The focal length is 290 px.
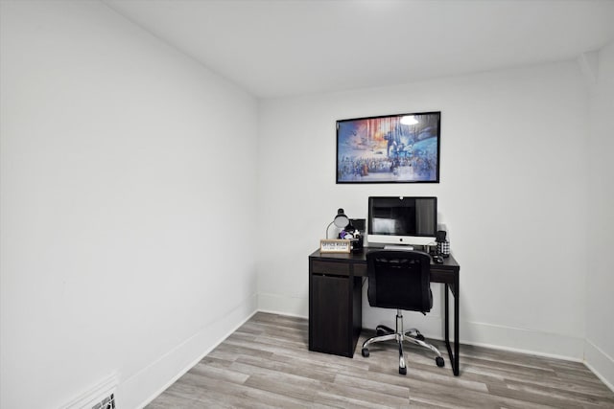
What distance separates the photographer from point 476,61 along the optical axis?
254 cm

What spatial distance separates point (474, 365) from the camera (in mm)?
2445

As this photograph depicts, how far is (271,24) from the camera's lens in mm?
2020

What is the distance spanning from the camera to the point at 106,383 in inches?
68.4

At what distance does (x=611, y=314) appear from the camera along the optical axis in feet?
7.20

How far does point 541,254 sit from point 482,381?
1.29 metres

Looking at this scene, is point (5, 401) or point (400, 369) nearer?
point (5, 401)

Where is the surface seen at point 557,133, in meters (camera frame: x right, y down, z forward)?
(2.26, -0.64, 2.57)

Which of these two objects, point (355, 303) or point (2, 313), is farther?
point (355, 303)

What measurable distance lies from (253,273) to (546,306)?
302 cm

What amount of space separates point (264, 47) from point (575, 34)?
235 cm

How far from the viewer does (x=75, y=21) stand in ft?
5.31

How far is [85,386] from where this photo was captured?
167 centimetres

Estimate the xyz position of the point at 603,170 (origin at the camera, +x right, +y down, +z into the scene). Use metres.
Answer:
(2.39, -0.28, 2.30)

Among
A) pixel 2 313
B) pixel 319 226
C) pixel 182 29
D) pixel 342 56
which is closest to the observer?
pixel 2 313

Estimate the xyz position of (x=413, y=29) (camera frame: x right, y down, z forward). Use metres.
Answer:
(0.77, -1.27, 2.06)

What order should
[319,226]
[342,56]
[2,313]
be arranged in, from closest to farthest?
[2,313], [342,56], [319,226]

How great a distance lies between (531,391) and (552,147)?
6.68 feet

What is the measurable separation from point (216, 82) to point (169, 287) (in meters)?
1.95

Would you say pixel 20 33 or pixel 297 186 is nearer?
pixel 20 33

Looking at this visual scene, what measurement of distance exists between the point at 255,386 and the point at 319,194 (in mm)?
1984

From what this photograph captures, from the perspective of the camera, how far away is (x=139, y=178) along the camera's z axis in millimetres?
2010

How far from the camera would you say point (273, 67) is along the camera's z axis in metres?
2.70
